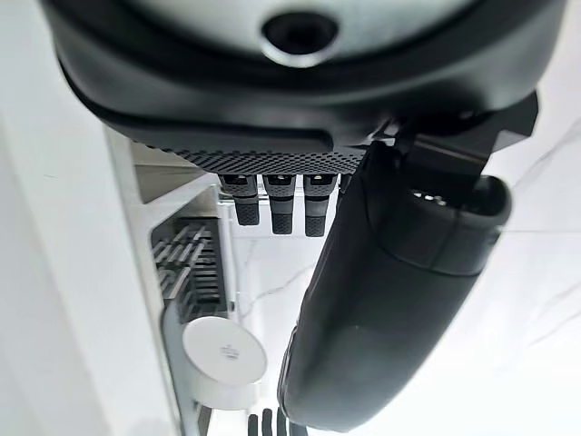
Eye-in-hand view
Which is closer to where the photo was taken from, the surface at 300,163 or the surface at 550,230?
The surface at 300,163.
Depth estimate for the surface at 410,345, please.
Roughly 70 millimetres.
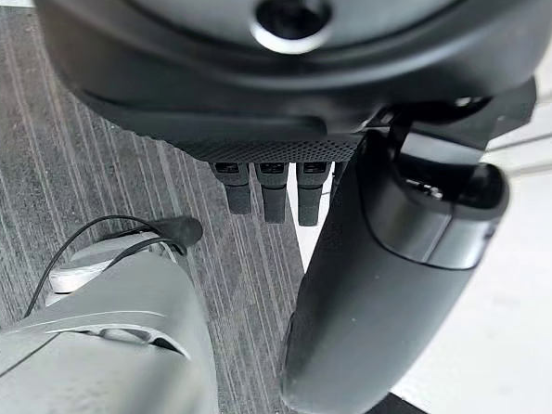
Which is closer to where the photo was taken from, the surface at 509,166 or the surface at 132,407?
The surface at 132,407.
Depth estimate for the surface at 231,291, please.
Roughly 615 millimetres.
